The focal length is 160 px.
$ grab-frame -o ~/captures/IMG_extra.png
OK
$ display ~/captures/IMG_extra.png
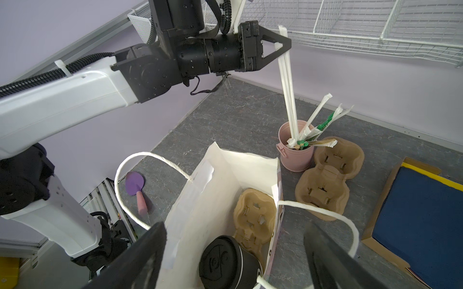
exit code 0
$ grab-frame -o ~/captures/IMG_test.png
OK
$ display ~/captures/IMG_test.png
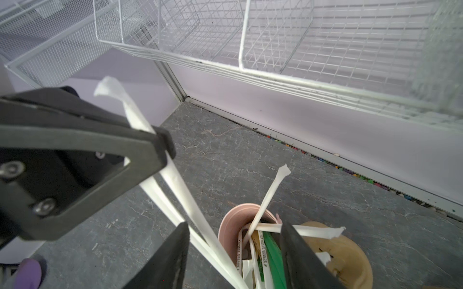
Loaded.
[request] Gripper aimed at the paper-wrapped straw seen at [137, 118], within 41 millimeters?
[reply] no
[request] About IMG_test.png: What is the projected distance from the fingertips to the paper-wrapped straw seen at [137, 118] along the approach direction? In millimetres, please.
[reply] 8 millimeters
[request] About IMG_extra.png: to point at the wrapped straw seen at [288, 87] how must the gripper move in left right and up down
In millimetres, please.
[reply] right: 118 millimeters / up: 24 millimeters
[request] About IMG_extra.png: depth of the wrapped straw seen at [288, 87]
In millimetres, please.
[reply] 339 millimeters
